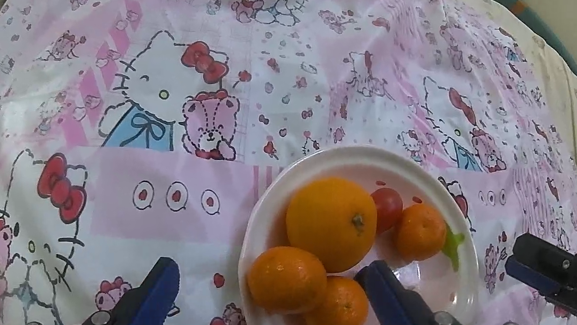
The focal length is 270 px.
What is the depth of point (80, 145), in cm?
15.5
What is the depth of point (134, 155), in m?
0.17
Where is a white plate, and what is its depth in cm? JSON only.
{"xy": [459, 225], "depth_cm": 19.7}
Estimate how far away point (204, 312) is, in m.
0.15
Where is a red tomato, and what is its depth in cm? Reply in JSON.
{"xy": [388, 208], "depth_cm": 18.9}
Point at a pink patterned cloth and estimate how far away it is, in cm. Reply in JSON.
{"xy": [180, 105], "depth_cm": 19.6}
